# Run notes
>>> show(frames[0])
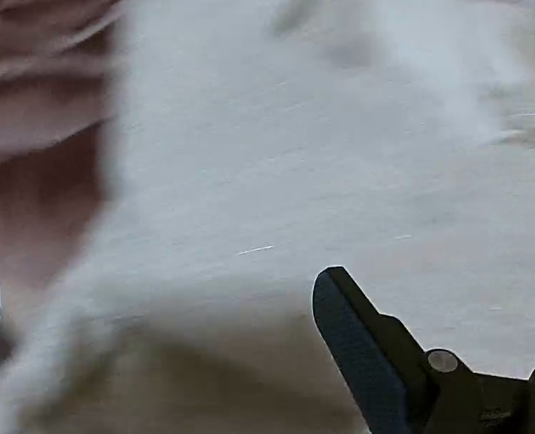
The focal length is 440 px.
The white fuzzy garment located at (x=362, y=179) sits 243 millimeters from the camera.
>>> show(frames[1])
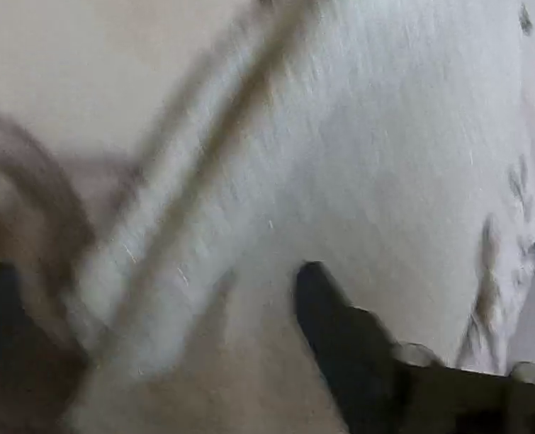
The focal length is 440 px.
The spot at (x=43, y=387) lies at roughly 169 millimeters from the camera.
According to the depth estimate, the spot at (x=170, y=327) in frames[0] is 208 millimeters from the camera.
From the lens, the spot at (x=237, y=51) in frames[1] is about 196 millimeters away.
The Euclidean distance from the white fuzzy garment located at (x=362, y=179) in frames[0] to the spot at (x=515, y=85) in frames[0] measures 145 millimeters.
